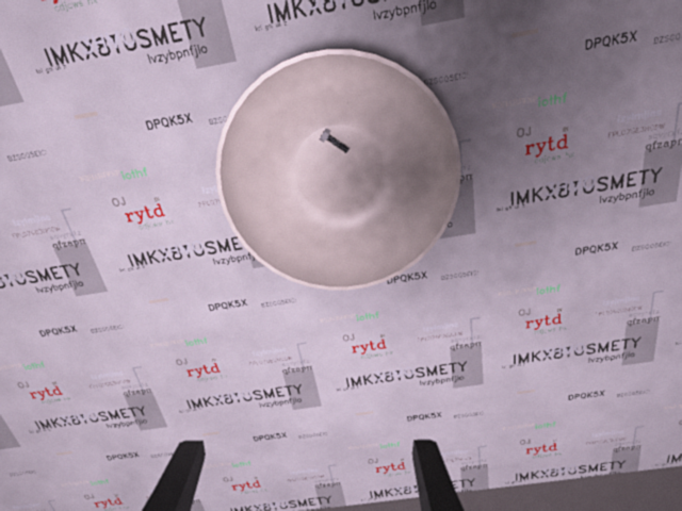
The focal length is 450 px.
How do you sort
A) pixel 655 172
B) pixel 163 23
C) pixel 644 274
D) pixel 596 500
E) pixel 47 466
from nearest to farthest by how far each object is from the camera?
pixel 163 23, pixel 655 172, pixel 644 274, pixel 47 466, pixel 596 500

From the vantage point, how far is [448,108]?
344mm

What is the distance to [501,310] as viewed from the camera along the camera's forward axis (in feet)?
1.375

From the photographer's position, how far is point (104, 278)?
404 mm

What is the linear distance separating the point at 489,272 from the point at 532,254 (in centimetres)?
3.9

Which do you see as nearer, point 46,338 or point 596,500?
point 46,338

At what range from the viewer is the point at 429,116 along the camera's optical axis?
1.048ft

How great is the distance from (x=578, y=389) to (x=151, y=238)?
441 mm

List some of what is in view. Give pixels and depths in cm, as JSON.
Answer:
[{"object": "bowl", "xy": [327, 188], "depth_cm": 36.6}, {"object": "bolt", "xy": [333, 141], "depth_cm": 34.4}]

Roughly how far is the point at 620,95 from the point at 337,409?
0.380 meters

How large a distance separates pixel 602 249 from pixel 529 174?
0.102m

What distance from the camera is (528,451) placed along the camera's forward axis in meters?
0.494

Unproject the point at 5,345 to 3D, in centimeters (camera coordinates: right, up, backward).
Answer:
(-32.7, -8.8, -43.4)

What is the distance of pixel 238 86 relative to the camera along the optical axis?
1.107 feet

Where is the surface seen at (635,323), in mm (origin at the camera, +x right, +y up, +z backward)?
(281, -65, -425)

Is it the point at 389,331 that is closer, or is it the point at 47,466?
the point at 389,331

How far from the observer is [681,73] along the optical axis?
1.097 feet

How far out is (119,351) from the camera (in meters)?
0.438
